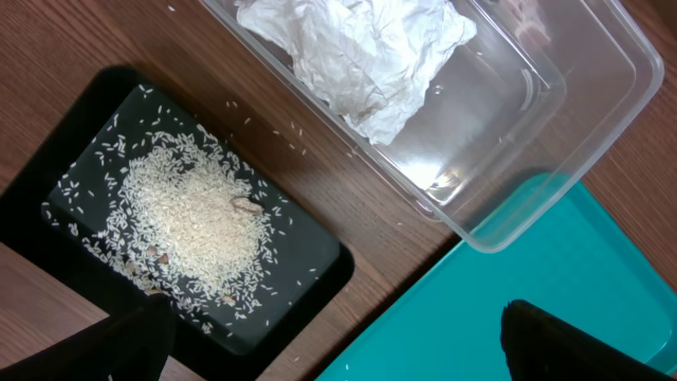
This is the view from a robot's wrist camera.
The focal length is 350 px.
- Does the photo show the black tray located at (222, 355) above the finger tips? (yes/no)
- No.
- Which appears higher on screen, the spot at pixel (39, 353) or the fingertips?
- The fingertips.
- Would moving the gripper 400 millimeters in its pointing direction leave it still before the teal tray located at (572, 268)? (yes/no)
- No.
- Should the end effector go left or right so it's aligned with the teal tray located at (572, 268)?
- Right.
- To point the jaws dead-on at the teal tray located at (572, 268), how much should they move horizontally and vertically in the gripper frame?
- 258 millimeters right; 170 millimeters down.
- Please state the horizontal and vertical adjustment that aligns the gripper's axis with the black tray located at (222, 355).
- 124 millimeters left; 244 millimeters down.
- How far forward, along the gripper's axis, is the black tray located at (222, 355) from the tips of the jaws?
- 179 millimeters.
